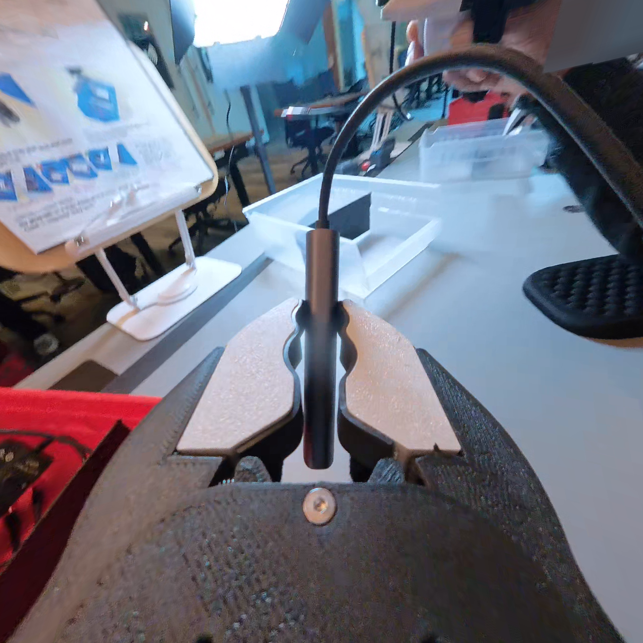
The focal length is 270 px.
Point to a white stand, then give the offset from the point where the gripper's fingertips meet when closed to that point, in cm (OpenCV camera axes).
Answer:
[186,241], offset (-26.1, -14.6, 37.9)

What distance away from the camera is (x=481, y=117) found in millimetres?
1127

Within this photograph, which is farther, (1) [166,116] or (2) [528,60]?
(1) [166,116]

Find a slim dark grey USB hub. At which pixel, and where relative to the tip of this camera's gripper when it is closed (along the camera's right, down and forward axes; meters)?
[320, 334], offset (0.000, 0.015, -0.023)

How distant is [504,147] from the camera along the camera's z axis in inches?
26.35

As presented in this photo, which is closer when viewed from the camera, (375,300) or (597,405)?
(597,405)

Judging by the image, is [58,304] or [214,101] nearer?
[58,304]

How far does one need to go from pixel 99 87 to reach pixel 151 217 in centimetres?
17.9

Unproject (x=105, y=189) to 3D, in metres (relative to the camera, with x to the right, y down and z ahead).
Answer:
(-0.297, -0.181, 0.371)

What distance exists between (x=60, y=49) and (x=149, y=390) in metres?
0.46

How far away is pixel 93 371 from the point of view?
1.308 feet

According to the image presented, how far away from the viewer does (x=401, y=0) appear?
7.67 inches

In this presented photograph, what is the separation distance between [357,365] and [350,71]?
6169mm

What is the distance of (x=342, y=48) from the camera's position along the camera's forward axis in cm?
440.3

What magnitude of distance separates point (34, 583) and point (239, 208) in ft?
10.95

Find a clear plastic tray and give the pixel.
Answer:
(348, 222)

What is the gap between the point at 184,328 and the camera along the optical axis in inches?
17.34

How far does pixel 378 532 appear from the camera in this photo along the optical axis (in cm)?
4.6

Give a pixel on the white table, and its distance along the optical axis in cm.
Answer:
[487, 348], 31.4 cm

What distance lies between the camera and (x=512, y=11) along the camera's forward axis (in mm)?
201

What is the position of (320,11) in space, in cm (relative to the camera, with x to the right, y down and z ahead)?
(-0.1, -66.6, 57.9)
